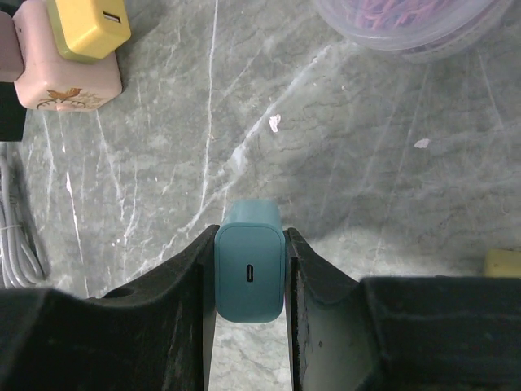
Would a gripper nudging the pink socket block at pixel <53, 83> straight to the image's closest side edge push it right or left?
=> left
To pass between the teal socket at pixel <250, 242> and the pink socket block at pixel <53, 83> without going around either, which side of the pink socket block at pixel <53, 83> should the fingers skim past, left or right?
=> right
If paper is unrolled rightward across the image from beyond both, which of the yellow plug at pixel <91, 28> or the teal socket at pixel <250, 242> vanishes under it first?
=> the yellow plug
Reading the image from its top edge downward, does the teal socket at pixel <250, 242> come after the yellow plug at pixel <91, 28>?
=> yes
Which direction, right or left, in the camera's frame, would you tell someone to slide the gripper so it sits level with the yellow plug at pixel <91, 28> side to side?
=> left
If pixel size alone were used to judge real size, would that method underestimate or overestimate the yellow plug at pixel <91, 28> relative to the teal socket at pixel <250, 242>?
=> underestimate
